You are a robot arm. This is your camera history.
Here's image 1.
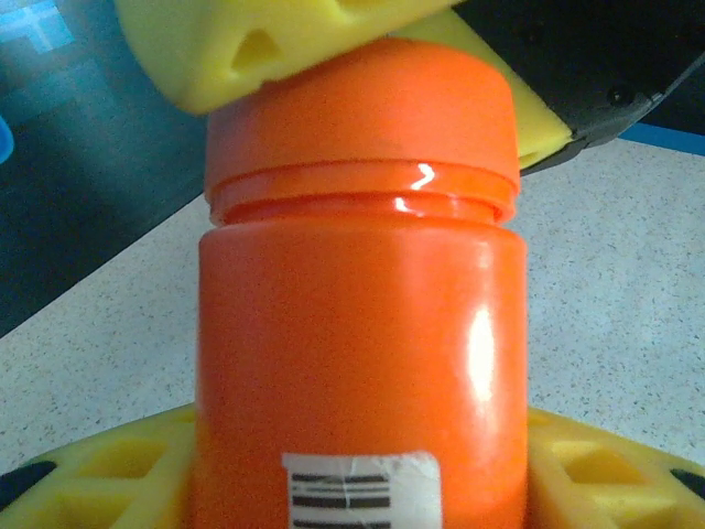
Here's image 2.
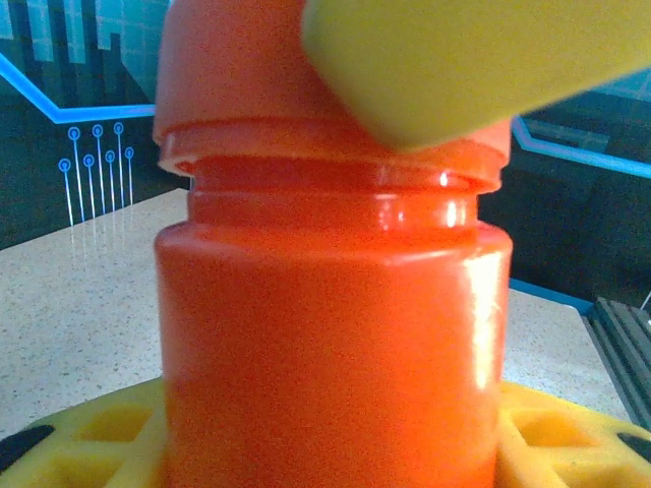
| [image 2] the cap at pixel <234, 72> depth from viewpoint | 45 mm. |
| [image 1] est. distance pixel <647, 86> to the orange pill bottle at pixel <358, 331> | 97 mm. |
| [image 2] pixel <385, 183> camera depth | 47 mm. |
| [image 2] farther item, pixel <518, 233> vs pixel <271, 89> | Pixel <518, 233>. |
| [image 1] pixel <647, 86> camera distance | 99 mm. |
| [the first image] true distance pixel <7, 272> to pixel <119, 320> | 113 mm. |
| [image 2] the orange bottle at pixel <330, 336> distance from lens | 46 mm. |
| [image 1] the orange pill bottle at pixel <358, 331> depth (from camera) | 50 mm. |
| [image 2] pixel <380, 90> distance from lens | 35 mm. |
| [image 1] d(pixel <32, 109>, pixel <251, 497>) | 457 mm. |
